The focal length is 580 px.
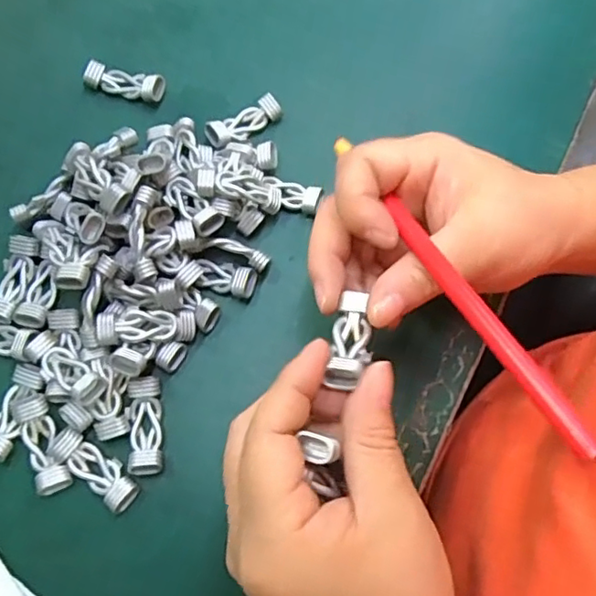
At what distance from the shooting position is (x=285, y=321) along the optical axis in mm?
303

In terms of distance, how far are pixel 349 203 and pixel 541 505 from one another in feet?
0.46

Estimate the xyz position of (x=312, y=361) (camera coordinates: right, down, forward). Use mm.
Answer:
(5, 23, 210)

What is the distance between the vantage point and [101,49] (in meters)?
0.34

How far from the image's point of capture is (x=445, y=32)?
35.9 cm

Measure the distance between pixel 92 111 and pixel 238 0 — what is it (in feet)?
0.36

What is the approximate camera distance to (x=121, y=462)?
0.902 ft

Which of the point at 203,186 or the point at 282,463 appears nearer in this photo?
the point at 282,463

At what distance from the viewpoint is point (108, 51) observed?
1.120ft

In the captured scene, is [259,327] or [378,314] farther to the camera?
[259,327]

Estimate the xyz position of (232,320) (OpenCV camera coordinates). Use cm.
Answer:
(-3.4, 1.2, 29.9)

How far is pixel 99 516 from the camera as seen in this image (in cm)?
26.9

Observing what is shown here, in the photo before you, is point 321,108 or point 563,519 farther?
point 321,108

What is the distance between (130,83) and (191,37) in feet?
0.15

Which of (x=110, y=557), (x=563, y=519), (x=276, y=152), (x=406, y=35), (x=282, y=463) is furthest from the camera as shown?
(x=406, y=35)

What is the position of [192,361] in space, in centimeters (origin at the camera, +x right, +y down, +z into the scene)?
(-5.3, 3.2, 29.0)

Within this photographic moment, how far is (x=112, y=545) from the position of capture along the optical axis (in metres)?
0.27

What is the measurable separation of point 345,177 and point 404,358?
0.11 m

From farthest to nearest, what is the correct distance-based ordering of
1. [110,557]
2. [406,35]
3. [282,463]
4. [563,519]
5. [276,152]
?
1. [406,35]
2. [276,152]
3. [110,557]
4. [563,519]
5. [282,463]

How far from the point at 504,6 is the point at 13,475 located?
1.268 feet

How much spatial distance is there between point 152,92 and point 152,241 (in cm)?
9.7

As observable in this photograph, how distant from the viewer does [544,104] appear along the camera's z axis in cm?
34.2

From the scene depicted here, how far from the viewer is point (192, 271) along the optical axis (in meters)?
0.29
